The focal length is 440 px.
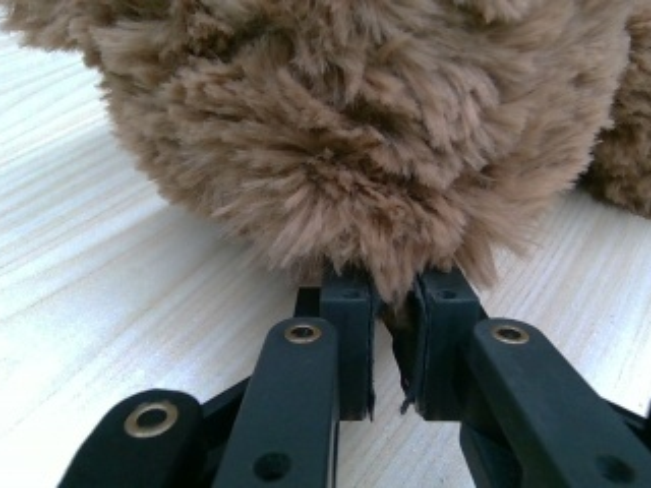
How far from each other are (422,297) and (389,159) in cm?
2.6

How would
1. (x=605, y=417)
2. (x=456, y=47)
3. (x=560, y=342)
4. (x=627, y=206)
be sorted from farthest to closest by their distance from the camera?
(x=627, y=206) > (x=560, y=342) > (x=456, y=47) > (x=605, y=417)

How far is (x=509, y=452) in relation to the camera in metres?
0.065

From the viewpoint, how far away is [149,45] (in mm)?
82

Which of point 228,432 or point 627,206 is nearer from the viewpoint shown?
point 228,432

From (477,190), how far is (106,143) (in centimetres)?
15.9

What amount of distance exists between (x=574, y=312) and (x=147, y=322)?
135 mm

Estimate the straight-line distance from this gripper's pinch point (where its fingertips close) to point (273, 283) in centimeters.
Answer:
3.8

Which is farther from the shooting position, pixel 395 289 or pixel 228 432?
pixel 395 289

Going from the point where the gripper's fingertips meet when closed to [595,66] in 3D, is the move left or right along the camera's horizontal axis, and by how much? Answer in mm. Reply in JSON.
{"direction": "right", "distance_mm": 37}

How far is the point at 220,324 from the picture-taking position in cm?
13.2

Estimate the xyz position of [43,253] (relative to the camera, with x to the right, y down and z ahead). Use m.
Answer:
(-0.092, 0.003, 0.147)

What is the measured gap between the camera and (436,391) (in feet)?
0.265

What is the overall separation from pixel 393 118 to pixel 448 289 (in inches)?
1.28

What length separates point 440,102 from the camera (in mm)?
75

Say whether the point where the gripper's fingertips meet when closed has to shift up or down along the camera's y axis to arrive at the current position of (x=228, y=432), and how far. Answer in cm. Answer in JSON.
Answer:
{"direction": "down", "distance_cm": 2.2}

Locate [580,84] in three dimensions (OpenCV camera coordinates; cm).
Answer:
(5.0, -3.1, 8.4)

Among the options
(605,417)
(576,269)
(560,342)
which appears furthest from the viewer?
(576,269)

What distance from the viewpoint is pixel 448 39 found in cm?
7.3

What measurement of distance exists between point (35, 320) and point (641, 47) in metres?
0.198

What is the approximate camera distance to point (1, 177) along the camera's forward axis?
169mm

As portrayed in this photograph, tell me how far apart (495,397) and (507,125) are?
48mm

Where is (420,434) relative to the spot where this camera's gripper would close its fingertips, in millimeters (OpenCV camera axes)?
(10, 43, 2)

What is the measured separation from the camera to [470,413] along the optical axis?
0.074m

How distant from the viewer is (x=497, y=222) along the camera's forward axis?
0.089m

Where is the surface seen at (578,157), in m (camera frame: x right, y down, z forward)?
(0.052, -0.018, 0.089)

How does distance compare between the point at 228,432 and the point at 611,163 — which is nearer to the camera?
the point at 228,432
